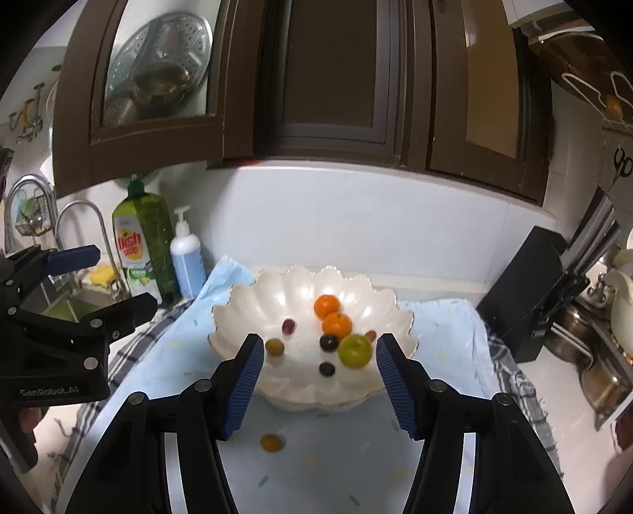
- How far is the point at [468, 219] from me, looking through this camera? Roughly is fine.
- 40 centimeters
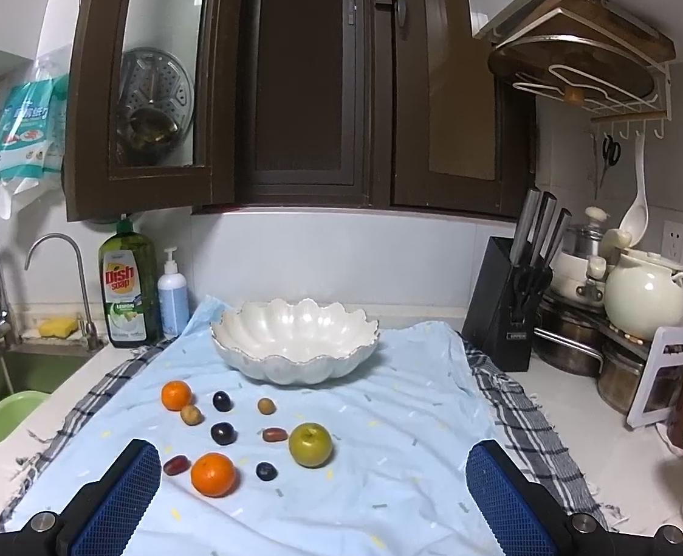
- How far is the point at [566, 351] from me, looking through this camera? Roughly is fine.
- 63 centimeters
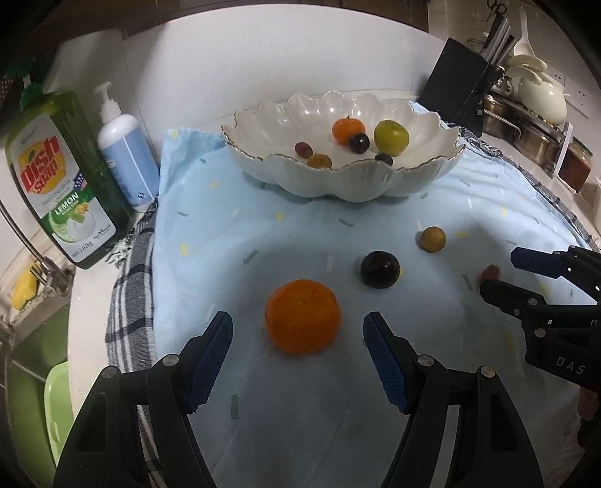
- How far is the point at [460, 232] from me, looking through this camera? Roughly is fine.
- 18 centimeters
